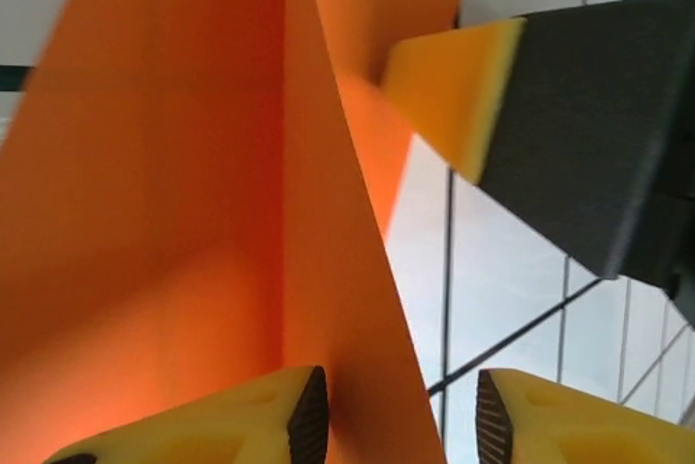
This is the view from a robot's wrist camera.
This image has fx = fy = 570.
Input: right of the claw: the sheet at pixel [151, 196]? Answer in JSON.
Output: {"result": false}
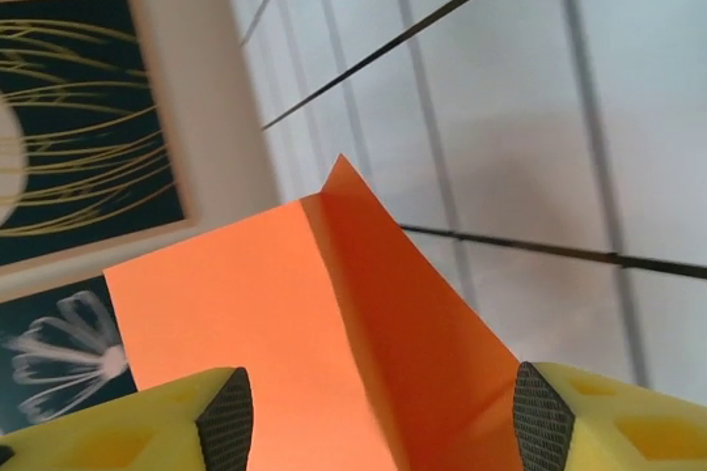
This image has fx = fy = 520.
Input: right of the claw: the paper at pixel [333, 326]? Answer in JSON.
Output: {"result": false}
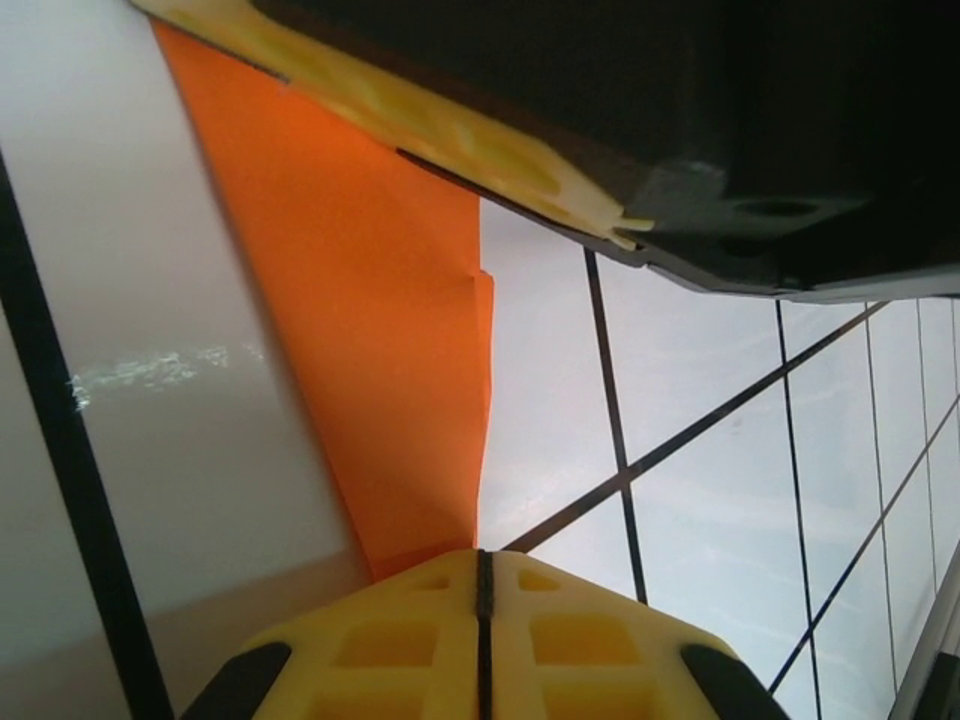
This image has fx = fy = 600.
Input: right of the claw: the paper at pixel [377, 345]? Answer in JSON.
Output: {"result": false}
